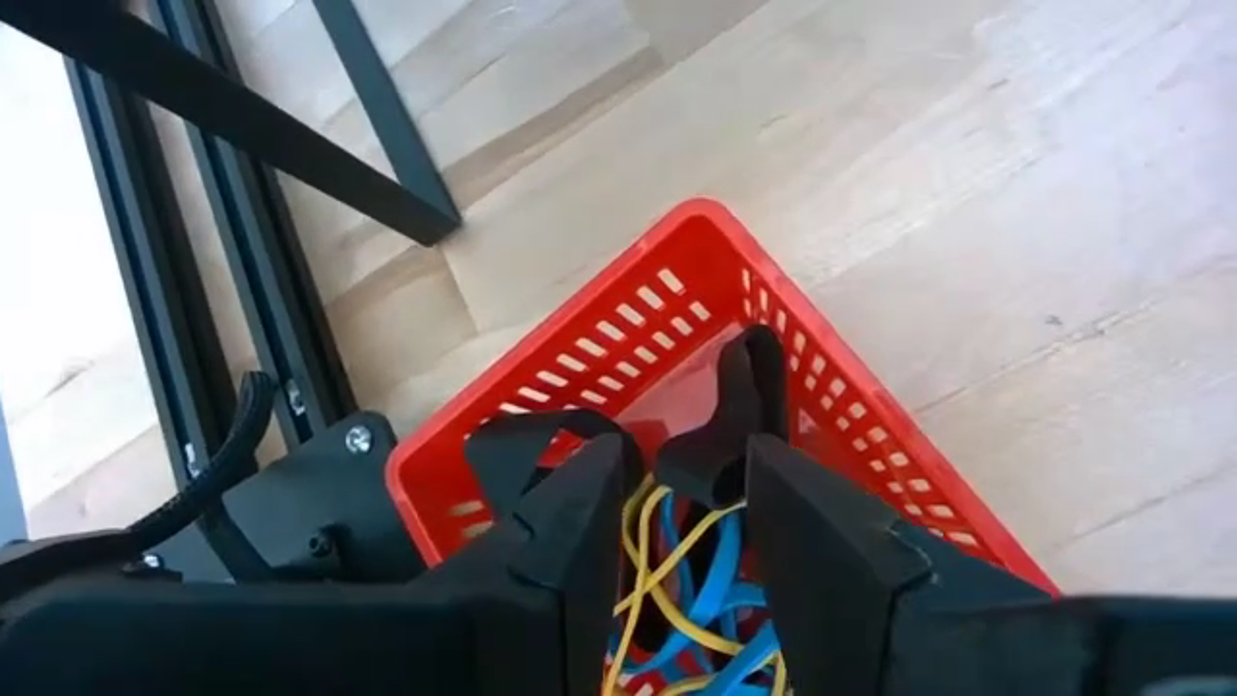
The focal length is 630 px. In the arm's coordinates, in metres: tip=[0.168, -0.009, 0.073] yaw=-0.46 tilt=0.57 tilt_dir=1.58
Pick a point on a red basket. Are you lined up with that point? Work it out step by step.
Red basket: pixel (615, 358)
Going straight down, the gripper lands at: (713, 461)
Offset right in the picture ~ -0.033 m
Offset up in the picture ~ 0.030 m
Picture right, in the arm's axes = (cos(yaw), sin(yaw)) = (cos(-0.46), sin(-0.46)) = (0.896, -0.444)
Picture up, in the arm's axes = (-sin(yaw), cos(yaw)) = (0.444, 0.896)
Move = offset right * picture right + offset up * picture up = -0.033 * (0.896, -0.444) + 0.030 * (0.444, 0.896) = (-0.016, 0.042) m
Goal = tip + move = (0.168, -0.009) + (-0.016, 0.042) = (0.152, 0.033) m
Length of the move = sqrt((-0.016)**2 + 0.042**2) = 0.045 m
Lined up (within 0.02 m)? 0.045 >= 0.02, so no
